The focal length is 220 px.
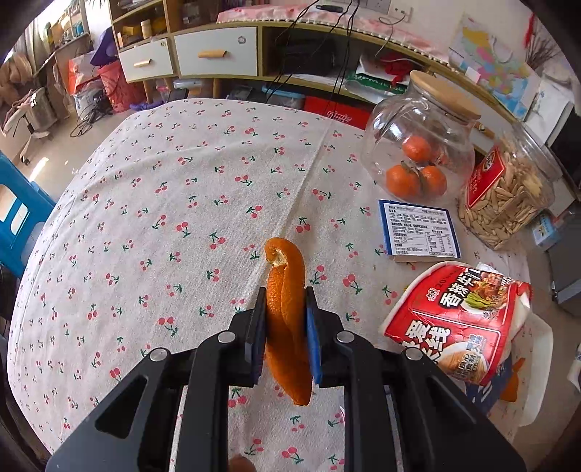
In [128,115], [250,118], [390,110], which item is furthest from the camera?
[128,115]

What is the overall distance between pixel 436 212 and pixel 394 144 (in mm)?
83

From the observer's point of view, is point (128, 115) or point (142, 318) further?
point (128, 115)

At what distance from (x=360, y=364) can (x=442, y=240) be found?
0.18 metres

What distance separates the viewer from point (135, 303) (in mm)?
155

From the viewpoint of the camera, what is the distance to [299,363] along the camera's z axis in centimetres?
9.6

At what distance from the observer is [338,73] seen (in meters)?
0.59

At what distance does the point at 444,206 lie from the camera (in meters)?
0.22

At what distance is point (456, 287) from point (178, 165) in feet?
0.94

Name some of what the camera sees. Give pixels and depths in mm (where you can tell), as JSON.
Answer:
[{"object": "small box", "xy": [418, 232], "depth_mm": 183}, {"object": "cherry tablecloth", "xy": [145, 218], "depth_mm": 194}, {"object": "glass jar", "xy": [418, 145]}]

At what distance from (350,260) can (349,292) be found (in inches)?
1.15

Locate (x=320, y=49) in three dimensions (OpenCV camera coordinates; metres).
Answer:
(0.114, -0.630, 0.533)

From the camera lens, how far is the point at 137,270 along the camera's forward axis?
0.554 feet

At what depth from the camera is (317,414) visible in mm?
127

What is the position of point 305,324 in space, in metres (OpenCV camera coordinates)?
(0.009, 0.040, 0.101)

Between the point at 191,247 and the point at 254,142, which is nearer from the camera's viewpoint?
the point at 191,247

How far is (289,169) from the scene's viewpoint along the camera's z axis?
227 mm

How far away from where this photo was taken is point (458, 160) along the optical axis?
17.1 centimetres
